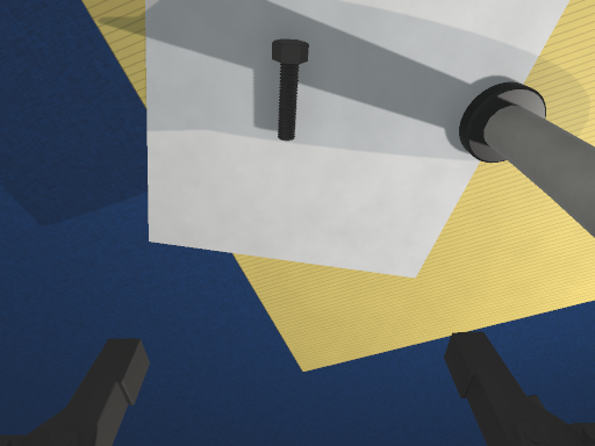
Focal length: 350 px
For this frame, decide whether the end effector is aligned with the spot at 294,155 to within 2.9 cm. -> No.
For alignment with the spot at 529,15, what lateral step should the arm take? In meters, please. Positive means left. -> -0.238
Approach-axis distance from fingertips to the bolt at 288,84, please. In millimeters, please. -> 301
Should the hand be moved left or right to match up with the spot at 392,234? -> right
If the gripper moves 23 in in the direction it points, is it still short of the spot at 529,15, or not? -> No.
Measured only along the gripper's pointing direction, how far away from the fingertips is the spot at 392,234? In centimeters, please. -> 33.5
